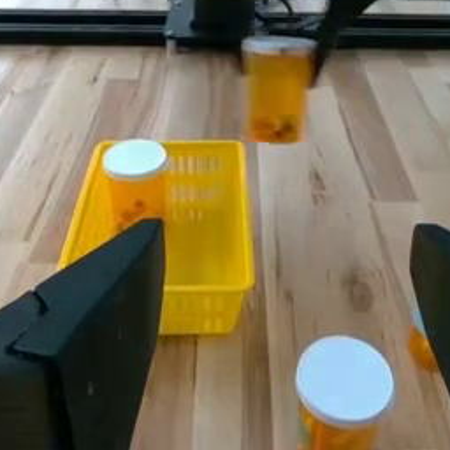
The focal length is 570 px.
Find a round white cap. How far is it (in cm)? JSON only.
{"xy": [343, 377], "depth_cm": 26.6}
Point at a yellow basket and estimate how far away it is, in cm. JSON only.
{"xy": [208, 229], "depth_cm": 44.1}
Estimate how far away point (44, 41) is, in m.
0.722
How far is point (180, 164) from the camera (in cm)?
44.4
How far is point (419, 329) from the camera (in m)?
0.345
